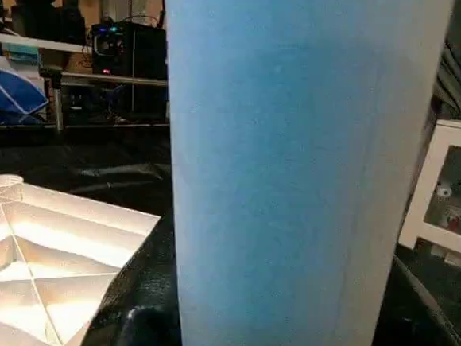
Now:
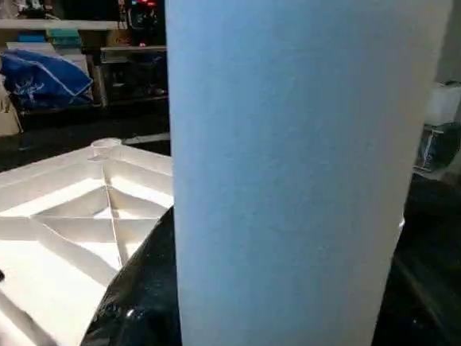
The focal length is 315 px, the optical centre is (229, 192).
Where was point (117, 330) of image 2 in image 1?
on the gripper
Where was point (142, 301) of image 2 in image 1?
on the gripper
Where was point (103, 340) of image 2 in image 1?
on the gripper
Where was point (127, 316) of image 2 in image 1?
on the gripper
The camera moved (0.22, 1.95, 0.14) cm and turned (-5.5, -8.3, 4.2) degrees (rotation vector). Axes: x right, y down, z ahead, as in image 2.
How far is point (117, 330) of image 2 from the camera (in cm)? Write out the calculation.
In image 1: it moves with the camera, so can't triangulate
Estimated depth ≈ 6.3 cm
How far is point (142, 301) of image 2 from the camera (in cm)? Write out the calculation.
In image 1: it moves with the camera, so can't triangulate
Estimated depth ≈ 6.7 cm
